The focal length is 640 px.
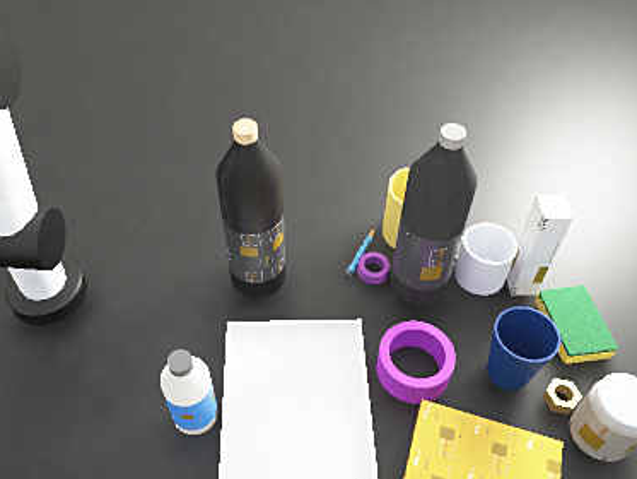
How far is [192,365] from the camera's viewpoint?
2.486ft

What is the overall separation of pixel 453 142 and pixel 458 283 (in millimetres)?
313

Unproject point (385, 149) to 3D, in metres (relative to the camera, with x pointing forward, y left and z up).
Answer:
(1.206, -0.124, 0.170)

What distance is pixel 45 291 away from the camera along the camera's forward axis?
0.925 m

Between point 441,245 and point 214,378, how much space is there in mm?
368

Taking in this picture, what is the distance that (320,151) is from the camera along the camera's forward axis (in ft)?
3.938

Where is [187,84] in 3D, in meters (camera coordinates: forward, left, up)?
(1.324, 0.280, 0.329)

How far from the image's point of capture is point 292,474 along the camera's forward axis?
0.819 metres

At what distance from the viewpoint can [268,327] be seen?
0.945m

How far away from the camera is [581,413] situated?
2.731 feet

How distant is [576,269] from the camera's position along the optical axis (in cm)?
103.9

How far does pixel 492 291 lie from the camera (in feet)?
3.284

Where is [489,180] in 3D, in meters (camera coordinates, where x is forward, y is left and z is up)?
(1.159, -0.303, 0.106)

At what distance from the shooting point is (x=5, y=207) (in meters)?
0.799
